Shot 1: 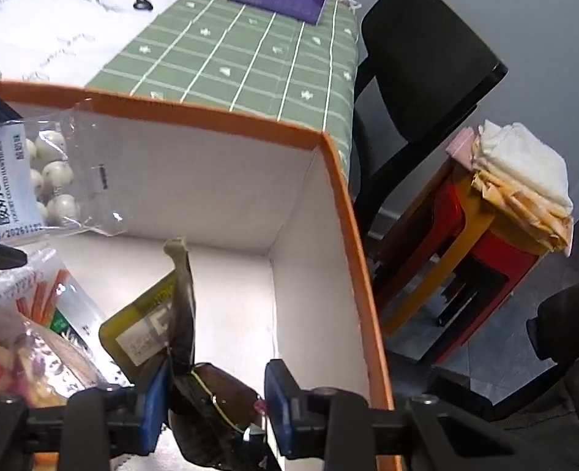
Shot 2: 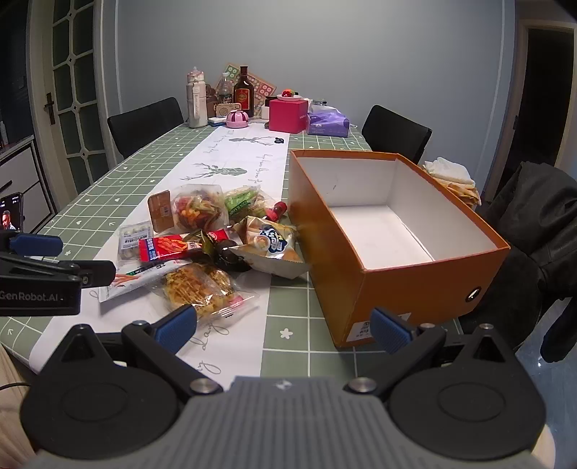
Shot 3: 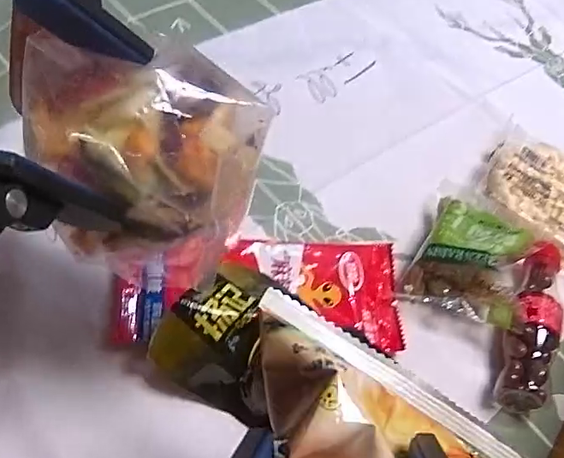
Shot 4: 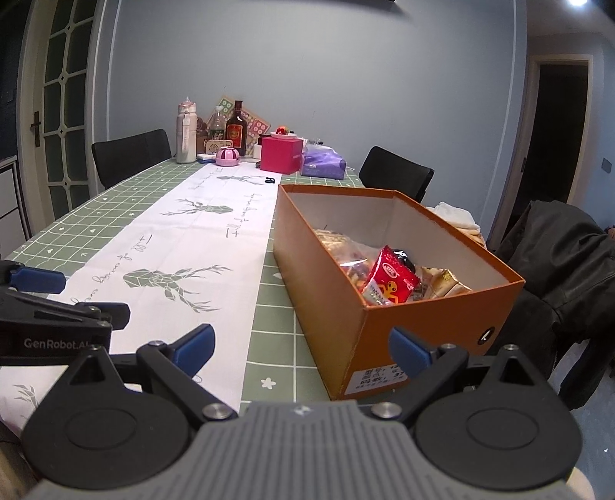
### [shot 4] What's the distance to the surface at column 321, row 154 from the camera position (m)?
0.951

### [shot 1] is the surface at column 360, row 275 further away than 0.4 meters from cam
no

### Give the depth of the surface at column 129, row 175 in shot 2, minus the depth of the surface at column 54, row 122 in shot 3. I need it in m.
0.438

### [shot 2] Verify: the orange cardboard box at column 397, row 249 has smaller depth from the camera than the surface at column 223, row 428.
no

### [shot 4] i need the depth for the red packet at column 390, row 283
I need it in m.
0.314

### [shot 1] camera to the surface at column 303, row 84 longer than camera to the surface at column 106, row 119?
yes

